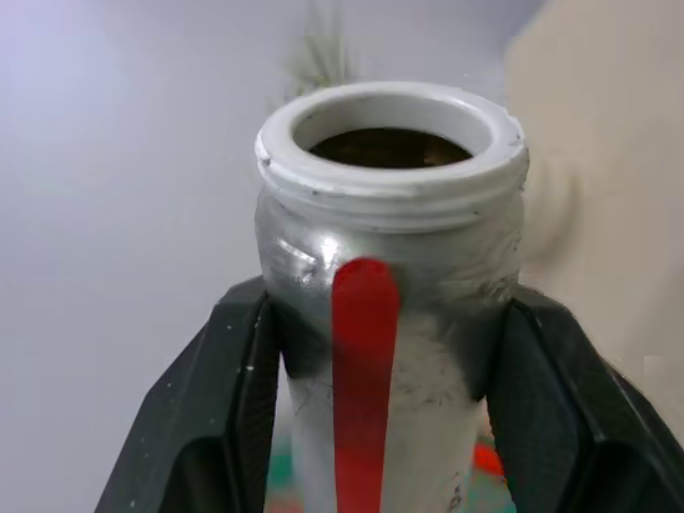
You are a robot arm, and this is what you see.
Q1. What is the distance between the camera and the jar at (387, 280)?
A. 6.6 centimetres B. 1.4 centimetres C. 0.6 centimetres D. 3.0 centimetres
A1. A

Q2. Tell me if the point at (489, 363) is farther away than the point at (410, 197).
A. Yes B. No
A2. A

Q3. The point at (306, 425) — depth?
A. 9.3 centimetres B. 4.5 centimetres
A3. A

Q4. Is the point at (559, 346) at less than 4 centimetres from the camera?
A. No B. Yes
A4. A

Q5. Need depth of the point at (426, 196) from the camera.
A. 10.9 centimetres B. 6.1 centimetres
A5. B

Q6. How far away from the viewer does the point at (383, 87) sit?
A. 8.5 centimetres B. 22.6 centimetres C. 13.8 centimetres
A6. A

